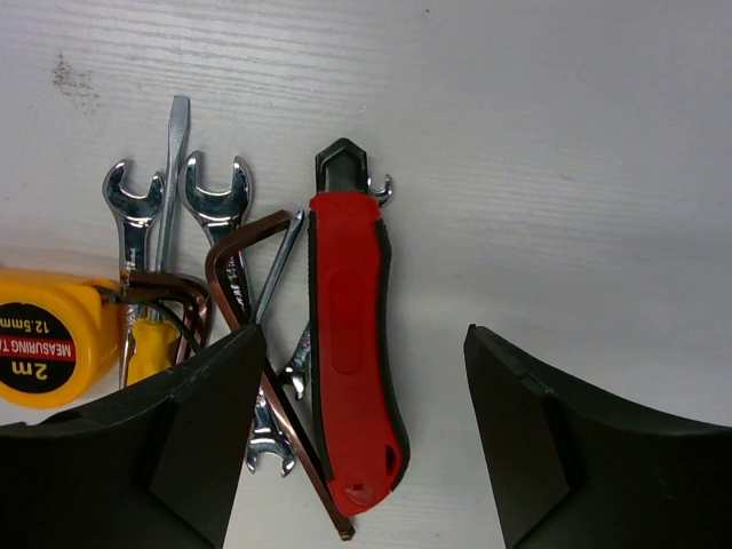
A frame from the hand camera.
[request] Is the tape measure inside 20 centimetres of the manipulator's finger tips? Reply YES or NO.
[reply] YES.
